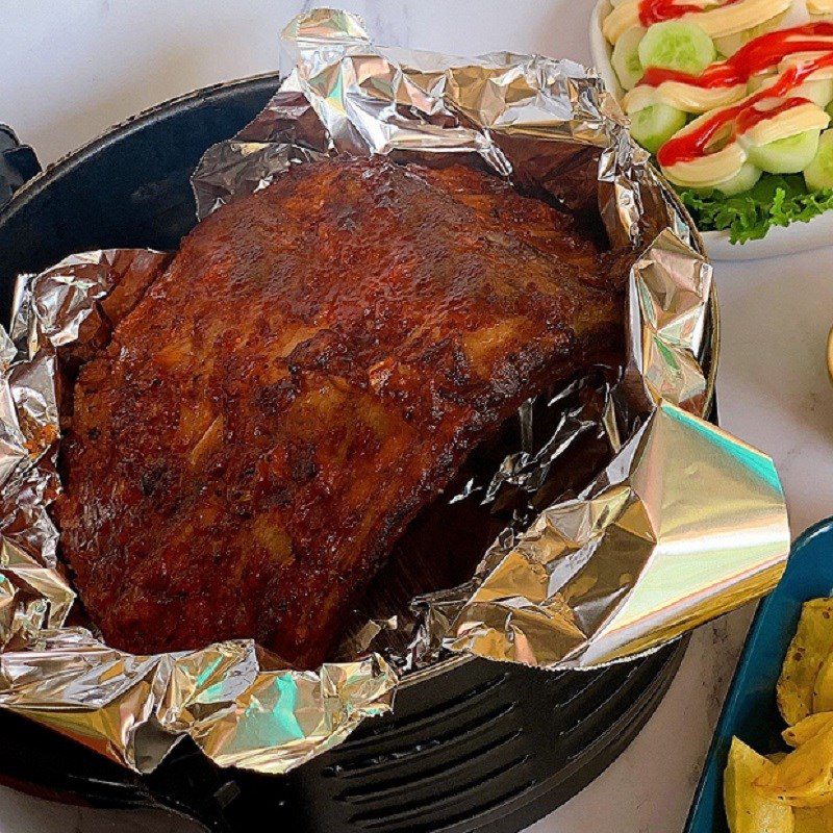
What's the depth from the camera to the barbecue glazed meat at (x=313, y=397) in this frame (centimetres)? about 50.7 cm
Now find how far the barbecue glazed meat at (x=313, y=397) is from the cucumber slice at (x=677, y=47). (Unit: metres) about 0.292 m
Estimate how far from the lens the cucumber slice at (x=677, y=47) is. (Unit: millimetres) about 700 mm
